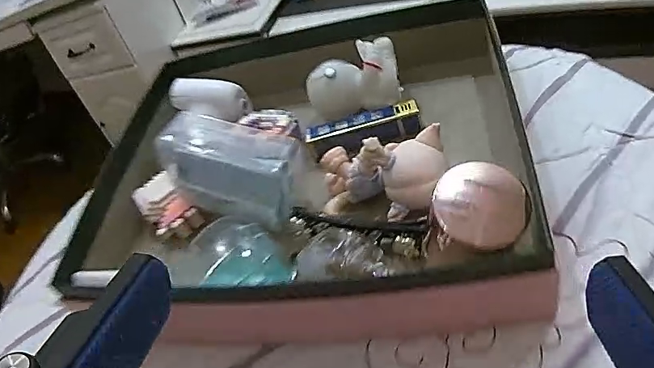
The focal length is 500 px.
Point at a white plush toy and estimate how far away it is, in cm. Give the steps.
Pixel: (342, 88)
Endpoints: (306, 91), (396, 66)
Size in pixels = sqrt((396 - 306)^2 + (91 - 66)^2) = 93 px
Actual size: about 6.6 cm
Depth = focal length * actual size / size in pixels = 500 * 6.6 / 93 = 35.5 cm
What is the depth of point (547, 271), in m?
0.196
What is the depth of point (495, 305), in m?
0.212
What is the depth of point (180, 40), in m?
1.296
